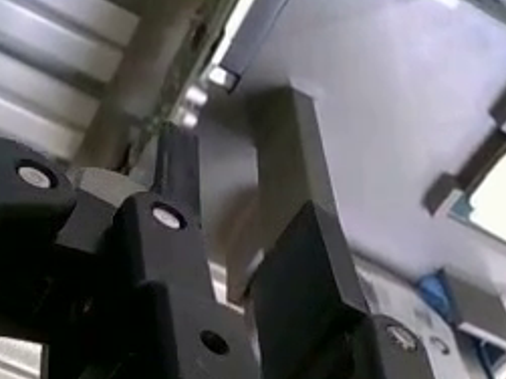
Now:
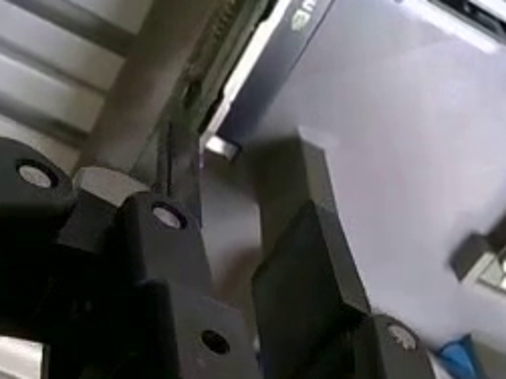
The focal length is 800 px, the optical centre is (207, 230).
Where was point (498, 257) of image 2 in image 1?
[465, 192]
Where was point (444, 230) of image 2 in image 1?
[418, 172]
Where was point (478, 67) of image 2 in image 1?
[444, 23]
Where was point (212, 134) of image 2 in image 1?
[215, 66]
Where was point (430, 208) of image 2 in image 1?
[405, 150]
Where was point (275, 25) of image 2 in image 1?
out of view
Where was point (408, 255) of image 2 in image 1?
[387, 193]
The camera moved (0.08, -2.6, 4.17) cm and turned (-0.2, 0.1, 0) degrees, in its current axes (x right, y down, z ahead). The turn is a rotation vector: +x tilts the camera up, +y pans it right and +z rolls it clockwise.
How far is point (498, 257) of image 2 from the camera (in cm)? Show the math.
Match in image 1: (465, 192)
Lens distortion: small
Without the rotation = (465, 192) rotated by (0.2, -0.1, 0) degrees = (464, 189)
Shift in y = 189 − 257 = -68 px
Pixels from centre = 189 − 230 = -41 px
Depth = (focal length × move down − pixels from centre × move ahead) / shift = (800 × (-2.6) − (-41) × 4.17) / (-68) = (-2080 − (-170.97)) / (-68) = -1909.03 / (-68) = 28.1 cm
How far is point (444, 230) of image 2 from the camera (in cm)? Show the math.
Match in image 1: (418, 172)
Lens distortion: small
Without the rotation = (418, 172) rotated by (0.2, -0.1, 0) degrees = (417, 169)
Shift in y = 169 − 230 = -61 px
Pixels from centre = 169 − 230 = -61 px
Depth = (focal length × move down − pixels from centre × move ahead) / shift = (800 × (-2.6) − (-61) × 4.17) / (-61) = (-2080 − (-254.37)) / (-61) = -1825.63 / (-61) = 29.9 cm
